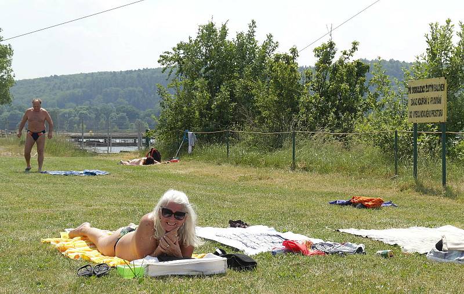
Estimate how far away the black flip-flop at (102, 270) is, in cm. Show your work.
Edges: (93, 269), (110, 269)
Physical size ≈ 14.7 cm
Size in the image = 110 − 93 = 17 px
Focal length ≈ 580 px
Distance = focal length × physical size ÷ size in the image = 580 × 14.7 ÷ 17 = 501.5 cm
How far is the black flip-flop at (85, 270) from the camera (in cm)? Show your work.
Edges: (76, 270), (93, 271)
Physical size ≈ 14.4 cm
Size in the image = √((93 − 76)² + (271 − 270)²) = 17 px
Distance = focal length × physical size ÷ size in the image = 580 × 14.4 ÷ 17 = 491.3 cm
